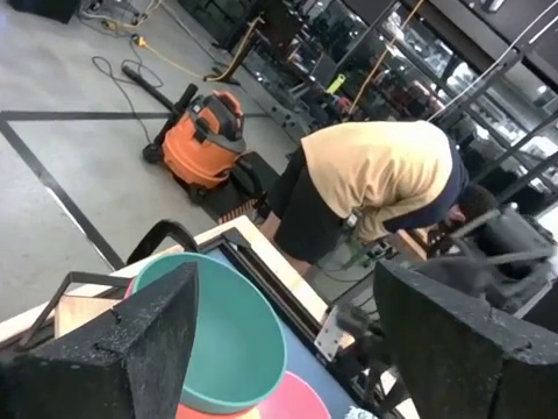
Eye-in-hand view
Prompt: Could you estimate how far the surface at [177, 114] is from the camera in m? Number only.
Response: 2.19

Prompt: Is the camera closer to the surface at [272, 278] than to the surface at [95, 30]?
Response: yes

Prompt: Of the surface at [73, 44] and the surface at [471, 16], which lies nearer to the camera?
Response: surface at [73, 44]

Prompt: Of the surface at [473, 40] and the surface at [236, 253], which lies nearer to the camera?
Response: surface at [236, 253]

Prompt: Checking: how far is the surface at [95, 30] from the surface at [473, 40] in m? Number only.
Response: 3.28

